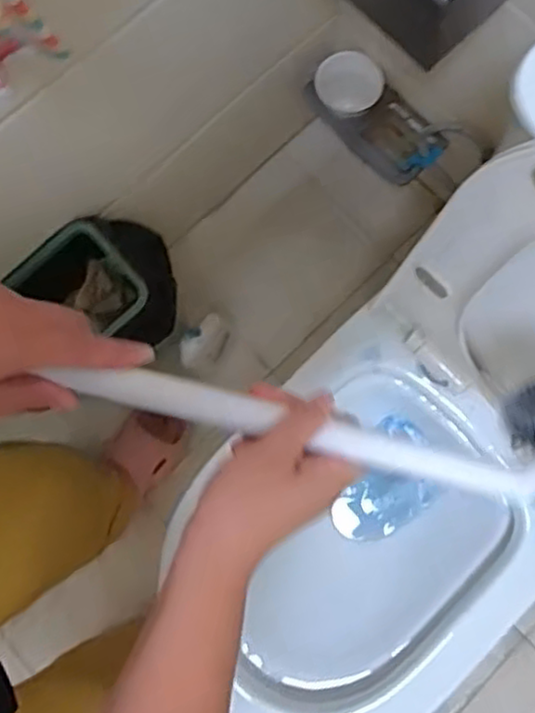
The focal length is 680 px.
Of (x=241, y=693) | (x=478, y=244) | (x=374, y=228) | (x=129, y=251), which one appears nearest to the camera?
(x=478, y=244)

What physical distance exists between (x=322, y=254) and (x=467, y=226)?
2.299ft

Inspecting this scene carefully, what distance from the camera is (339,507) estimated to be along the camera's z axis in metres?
0.980

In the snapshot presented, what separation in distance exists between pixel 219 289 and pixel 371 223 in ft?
1.004

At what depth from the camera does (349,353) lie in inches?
31.90

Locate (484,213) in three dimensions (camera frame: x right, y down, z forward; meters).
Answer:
(0.172, -0.113, 0.512)

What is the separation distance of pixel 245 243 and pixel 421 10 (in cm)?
73.7

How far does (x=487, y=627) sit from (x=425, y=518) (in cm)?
17.6

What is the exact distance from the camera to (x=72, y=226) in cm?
91.0

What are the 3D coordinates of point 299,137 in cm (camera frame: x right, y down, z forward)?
(6.0, -41.1, 122.4)

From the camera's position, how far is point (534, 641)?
117.8cm

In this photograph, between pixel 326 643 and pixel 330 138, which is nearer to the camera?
pixel 326 643

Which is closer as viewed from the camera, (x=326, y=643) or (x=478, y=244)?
(x=478, y=244)

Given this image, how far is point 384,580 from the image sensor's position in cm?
90.4

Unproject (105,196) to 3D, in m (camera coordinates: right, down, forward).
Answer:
(-0.212, -0.216, 0.903)

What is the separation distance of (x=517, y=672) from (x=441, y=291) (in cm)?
84.9

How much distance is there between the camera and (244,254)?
1.265m

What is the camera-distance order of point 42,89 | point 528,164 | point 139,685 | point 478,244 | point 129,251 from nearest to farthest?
point 139,685 → point 528,164 → point 478,244 → point 42,89 → point 129,251

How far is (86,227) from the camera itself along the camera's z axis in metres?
0.916

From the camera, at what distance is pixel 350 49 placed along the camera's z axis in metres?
0.977

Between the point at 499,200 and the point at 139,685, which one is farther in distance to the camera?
the point at 499,200

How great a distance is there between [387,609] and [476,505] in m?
0.169

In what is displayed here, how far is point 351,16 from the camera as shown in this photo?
934 mm
